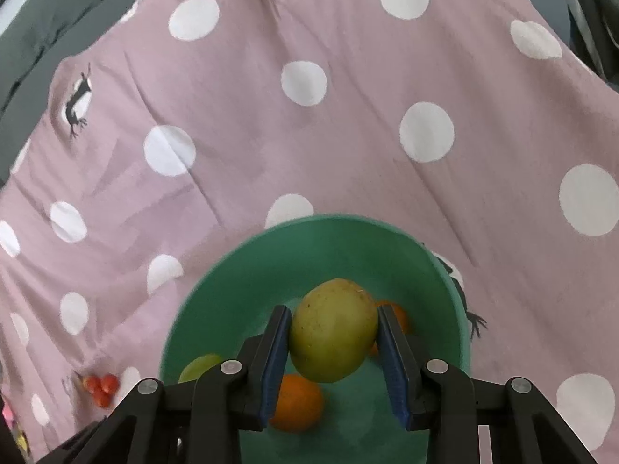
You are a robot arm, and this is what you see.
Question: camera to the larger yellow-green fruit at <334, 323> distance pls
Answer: Close to 9.7 cm.

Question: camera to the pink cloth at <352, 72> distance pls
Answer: Close to 31.4 cm.

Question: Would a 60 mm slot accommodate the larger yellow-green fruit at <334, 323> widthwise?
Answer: Yes.

